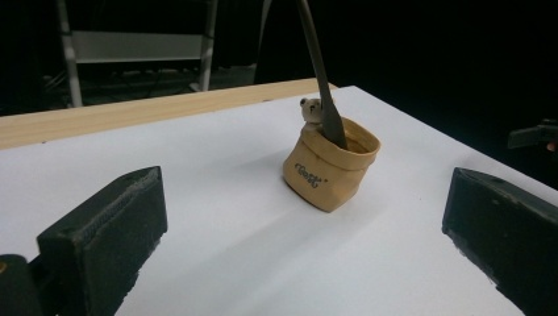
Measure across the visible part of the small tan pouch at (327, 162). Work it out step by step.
True span: about 9.7 cm
Endpoints: (307, 199), (351, 122)
Span in the image = sqrt((351 - 307)^2 + (199 - 122)^2) = 89 px
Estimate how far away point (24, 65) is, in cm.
104.8
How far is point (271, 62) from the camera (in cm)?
166.1
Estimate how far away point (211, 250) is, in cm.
23.0
